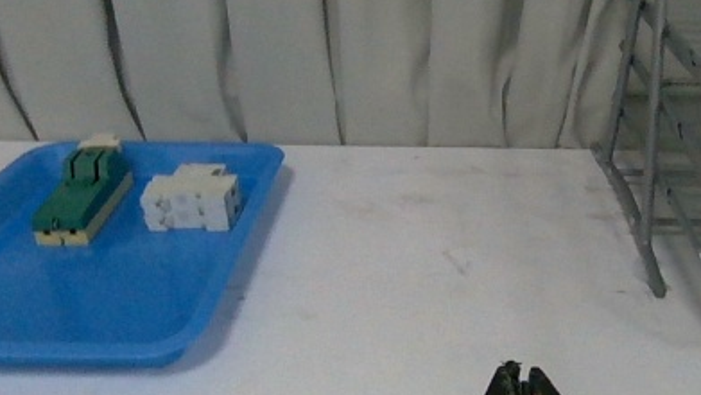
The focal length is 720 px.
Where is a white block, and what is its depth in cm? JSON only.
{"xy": [189, 198], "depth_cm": 62.8}
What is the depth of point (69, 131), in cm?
78.6
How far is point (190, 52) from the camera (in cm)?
72.9
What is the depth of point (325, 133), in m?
0.797
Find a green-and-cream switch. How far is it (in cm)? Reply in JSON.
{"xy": [83, 191], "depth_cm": 64.3}
